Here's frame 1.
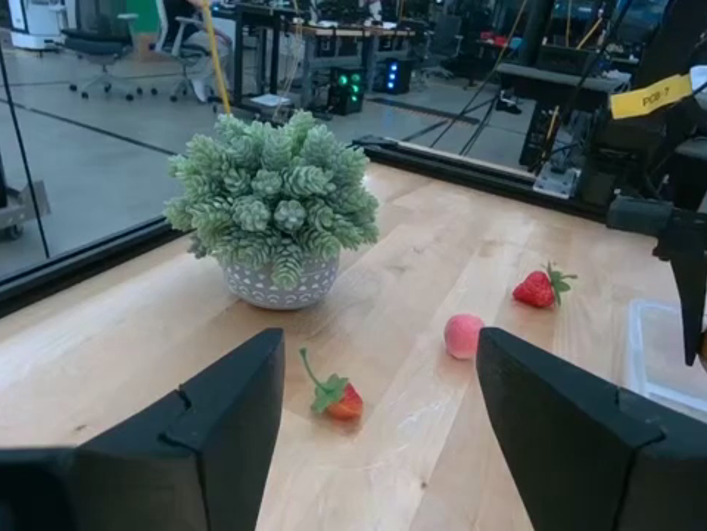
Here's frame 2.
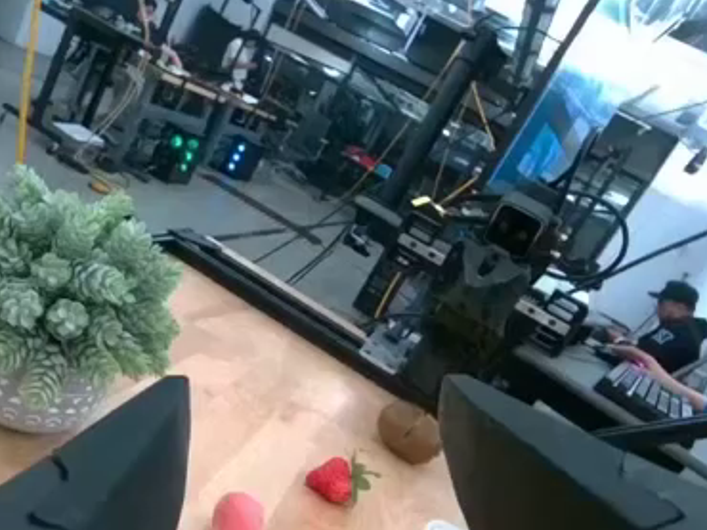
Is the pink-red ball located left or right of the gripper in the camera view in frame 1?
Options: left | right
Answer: right
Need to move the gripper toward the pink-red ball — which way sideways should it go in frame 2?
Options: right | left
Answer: left
